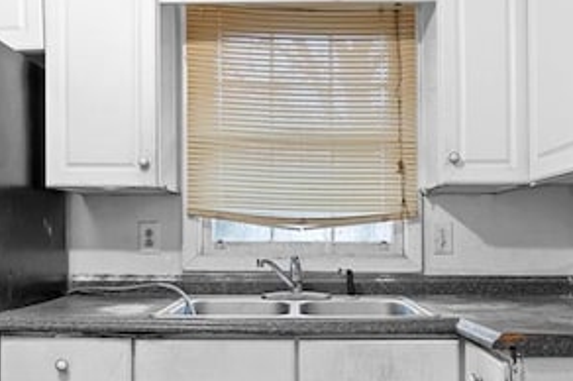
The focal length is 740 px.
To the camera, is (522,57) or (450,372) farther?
(522,57)

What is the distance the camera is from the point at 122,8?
7.98 ft

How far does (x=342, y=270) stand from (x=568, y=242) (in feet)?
2.76

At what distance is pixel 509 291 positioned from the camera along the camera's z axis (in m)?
2.69

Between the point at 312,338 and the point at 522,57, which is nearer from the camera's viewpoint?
the point at 312,338

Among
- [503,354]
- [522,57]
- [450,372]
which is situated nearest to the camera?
[503,354]

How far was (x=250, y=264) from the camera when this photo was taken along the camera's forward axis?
273 cm

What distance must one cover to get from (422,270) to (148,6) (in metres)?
1.34

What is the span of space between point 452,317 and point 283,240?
0.96 meters

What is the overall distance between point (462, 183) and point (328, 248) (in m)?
0.58

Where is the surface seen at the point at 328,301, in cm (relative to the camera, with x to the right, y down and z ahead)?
(14, 38, 250)

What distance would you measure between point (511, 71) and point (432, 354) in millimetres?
987

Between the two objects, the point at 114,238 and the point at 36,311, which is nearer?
the point at 36,311

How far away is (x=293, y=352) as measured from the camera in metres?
1.97

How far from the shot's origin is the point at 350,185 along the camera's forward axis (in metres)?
2.76

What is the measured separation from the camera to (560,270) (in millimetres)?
2725

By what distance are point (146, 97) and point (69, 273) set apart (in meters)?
0.76

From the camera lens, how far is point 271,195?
275cm

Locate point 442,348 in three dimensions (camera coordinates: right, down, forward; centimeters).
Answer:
(42, 43, 195)

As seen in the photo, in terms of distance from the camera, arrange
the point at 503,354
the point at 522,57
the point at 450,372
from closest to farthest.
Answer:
1. the point at 503,354
2. the point at 450,372
3. the point at 522,57

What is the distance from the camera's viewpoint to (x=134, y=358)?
78.1 inches

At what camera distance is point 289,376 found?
77.3 inches

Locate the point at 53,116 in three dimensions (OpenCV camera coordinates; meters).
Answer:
(-0.75, -0.23, 2.39)
